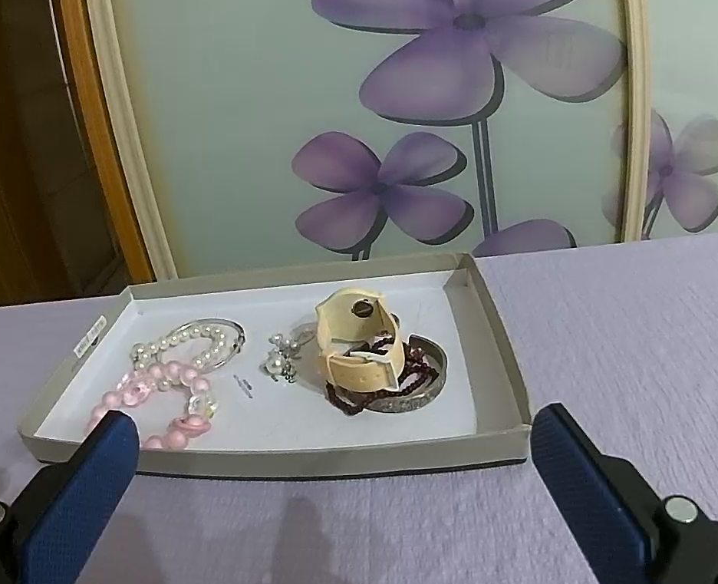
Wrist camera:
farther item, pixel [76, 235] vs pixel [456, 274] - pixel [76, 235]
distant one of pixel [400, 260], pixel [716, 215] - pixel [716, 215]
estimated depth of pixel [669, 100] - 0.65 metres
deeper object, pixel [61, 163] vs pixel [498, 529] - pixel [61, 163]
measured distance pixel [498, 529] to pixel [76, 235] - 2.28 metres
